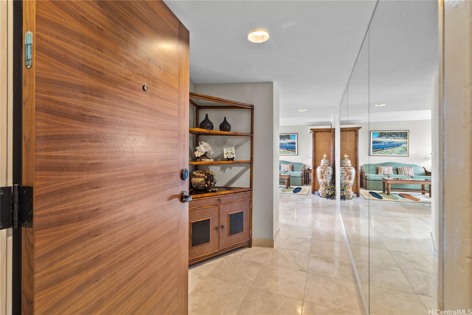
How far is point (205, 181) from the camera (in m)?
2.475
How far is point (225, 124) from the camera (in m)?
2.711
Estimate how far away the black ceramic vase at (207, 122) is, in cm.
258.2
